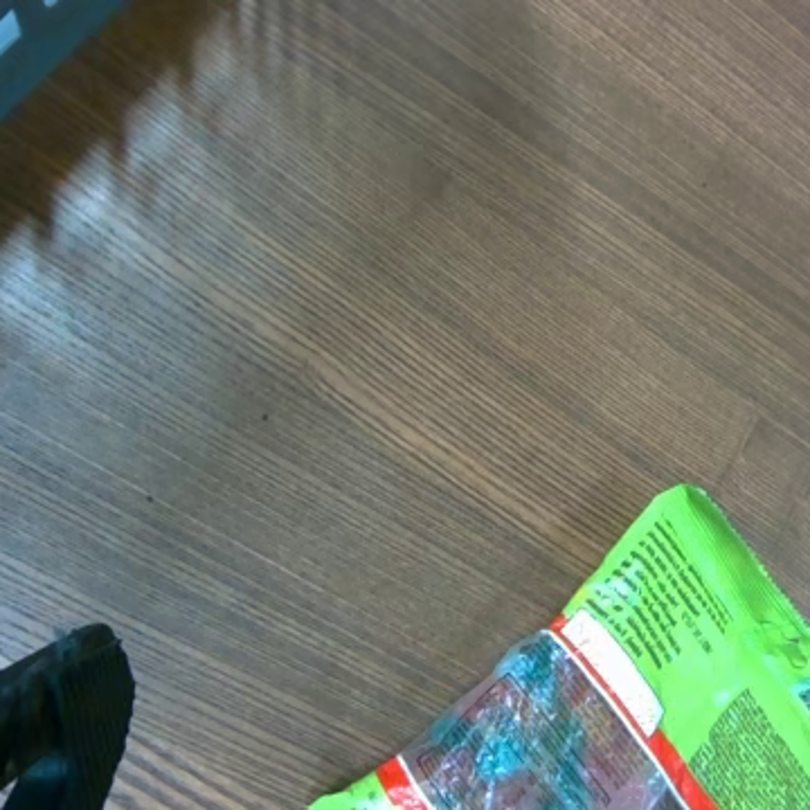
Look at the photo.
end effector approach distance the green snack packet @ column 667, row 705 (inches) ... 4.5
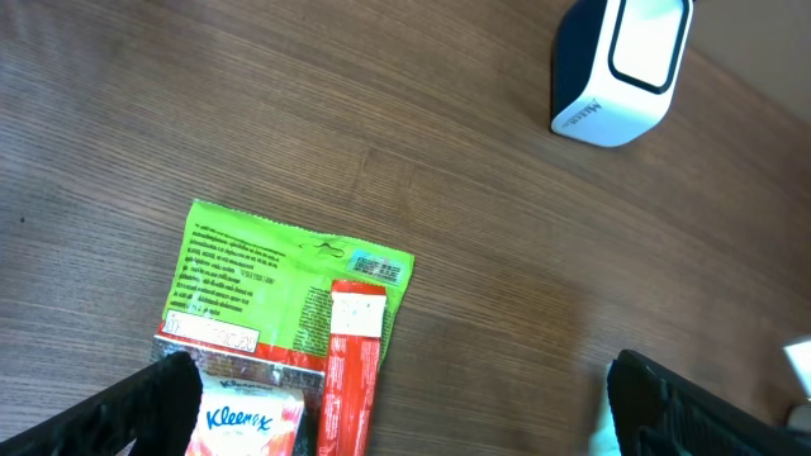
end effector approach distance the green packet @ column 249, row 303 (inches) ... 4.5
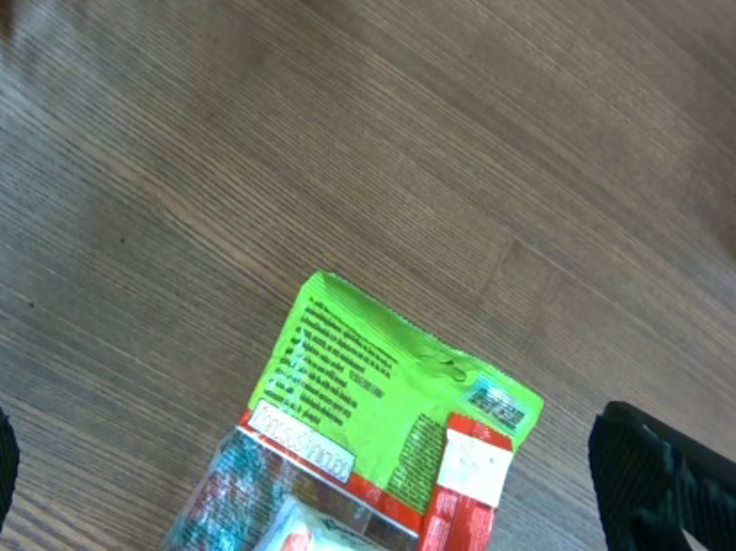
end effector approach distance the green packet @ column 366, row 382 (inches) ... 5.0
